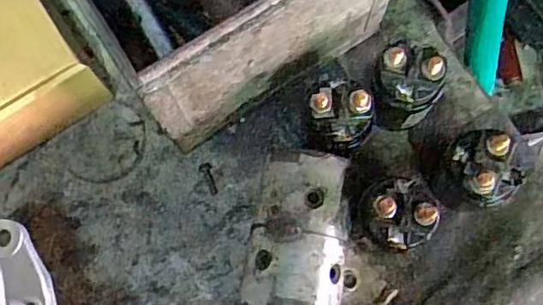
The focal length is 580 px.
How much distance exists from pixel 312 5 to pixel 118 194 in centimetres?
21.0

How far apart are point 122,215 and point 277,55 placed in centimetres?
17.3

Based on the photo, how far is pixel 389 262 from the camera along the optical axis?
424mm

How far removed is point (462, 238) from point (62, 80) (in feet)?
0.998

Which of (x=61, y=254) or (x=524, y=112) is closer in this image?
(x=61, y=254)

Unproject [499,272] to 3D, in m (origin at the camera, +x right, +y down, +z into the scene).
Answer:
(0.165, 0.087, 0.416)

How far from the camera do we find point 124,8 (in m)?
0.421

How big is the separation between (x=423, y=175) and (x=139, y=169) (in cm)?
21.8

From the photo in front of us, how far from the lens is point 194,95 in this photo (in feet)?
1.149

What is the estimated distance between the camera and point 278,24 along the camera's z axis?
1.105ft

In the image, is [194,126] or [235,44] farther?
[194,126]

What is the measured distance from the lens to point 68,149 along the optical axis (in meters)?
0.450

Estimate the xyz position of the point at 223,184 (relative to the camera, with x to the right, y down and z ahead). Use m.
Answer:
(-0.037, 0.025, 0.440)

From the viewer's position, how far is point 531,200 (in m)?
0.426

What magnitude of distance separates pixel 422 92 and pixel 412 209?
80 millimetres

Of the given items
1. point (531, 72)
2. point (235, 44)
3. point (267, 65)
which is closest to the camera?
point (235, 44)

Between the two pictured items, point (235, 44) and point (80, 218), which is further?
point (80, 218)

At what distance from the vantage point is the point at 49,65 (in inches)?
15.16

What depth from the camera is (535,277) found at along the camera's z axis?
41.5 centimetres

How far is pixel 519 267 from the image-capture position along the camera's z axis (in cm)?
41.5

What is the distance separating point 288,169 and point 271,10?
0.106 m

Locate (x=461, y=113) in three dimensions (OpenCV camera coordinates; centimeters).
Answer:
(14.8, -3.0, 44.9)

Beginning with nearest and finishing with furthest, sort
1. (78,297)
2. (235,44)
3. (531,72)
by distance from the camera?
(235,44) < (78,297) < (531,72)
